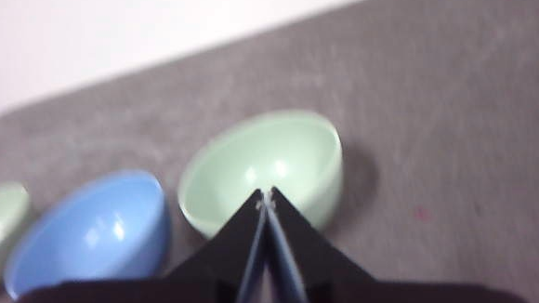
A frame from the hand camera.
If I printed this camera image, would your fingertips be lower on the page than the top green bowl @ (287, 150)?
Yes.
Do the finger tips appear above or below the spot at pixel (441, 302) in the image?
In the image, the finger tips are above the spot at pixel (441, 302).
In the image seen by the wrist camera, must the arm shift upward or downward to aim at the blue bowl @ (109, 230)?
That's a move down.
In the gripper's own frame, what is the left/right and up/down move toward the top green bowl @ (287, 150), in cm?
The alignment correction needed for the top green bowl @ (287, 150) in the gripper frame is 2.0 cm right and 9.7 cm down.
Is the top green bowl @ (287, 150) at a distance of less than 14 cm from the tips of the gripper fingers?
no
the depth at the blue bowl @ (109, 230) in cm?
The blue bowl @ (109, 230) sits about 41.8 cm away.
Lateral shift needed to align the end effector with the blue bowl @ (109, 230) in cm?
From here, 15.6 cm left.
